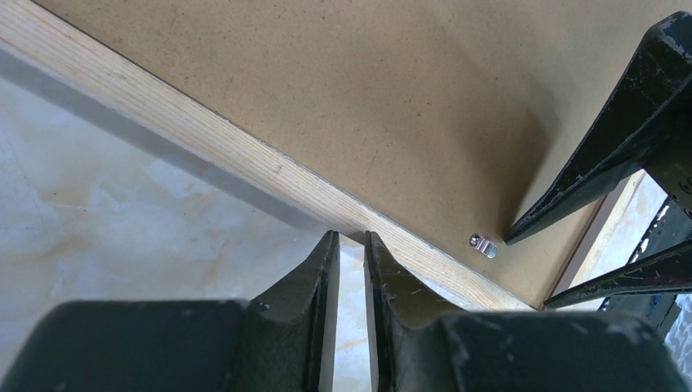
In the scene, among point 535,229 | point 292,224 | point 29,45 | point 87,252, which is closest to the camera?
point 29,45

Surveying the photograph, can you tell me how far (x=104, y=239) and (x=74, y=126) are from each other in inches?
1.60

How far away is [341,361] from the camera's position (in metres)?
0.186

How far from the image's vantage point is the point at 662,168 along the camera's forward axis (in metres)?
0.165

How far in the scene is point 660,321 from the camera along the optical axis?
1.060ft

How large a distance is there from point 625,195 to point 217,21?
266 millimetres

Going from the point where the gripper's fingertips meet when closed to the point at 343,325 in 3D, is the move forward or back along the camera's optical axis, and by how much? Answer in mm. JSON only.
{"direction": "forward", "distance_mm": 32}

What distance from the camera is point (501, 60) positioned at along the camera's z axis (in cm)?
17.4

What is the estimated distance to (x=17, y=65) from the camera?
10.8 cm

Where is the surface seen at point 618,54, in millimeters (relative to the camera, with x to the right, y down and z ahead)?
(163, -86, 212)

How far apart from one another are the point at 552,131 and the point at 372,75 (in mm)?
120

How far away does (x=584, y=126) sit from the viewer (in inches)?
8.38

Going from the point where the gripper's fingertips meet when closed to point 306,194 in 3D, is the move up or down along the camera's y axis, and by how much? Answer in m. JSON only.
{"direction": "up", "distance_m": 0.020}

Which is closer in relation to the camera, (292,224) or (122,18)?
(122,18)

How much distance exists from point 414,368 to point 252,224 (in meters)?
0.111

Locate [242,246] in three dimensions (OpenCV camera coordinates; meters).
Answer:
(-0.046, 0.021, 0.149)

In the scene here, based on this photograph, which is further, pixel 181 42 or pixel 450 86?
pixel 450 86

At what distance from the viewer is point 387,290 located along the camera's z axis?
0.280 ft

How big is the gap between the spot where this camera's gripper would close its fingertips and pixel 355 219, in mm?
10

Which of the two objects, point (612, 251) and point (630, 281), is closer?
point (630, 281)

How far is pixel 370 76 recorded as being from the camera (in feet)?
0.481

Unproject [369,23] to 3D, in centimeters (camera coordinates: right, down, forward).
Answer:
(0.7, -7.0, 14.1)

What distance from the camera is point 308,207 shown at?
140 millimetres

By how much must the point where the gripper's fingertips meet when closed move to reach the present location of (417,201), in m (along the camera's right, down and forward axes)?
(0.032, -0.017, 0.022)

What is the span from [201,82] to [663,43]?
15.4 cm

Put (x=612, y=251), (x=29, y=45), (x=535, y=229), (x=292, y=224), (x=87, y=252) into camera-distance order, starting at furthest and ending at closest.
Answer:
(x=612, y=251) → (x=535, y=229) → (x=292, y=224) → (x=87, y=252) → (x=29, y=45)

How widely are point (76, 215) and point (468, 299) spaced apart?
17.9 centimetres
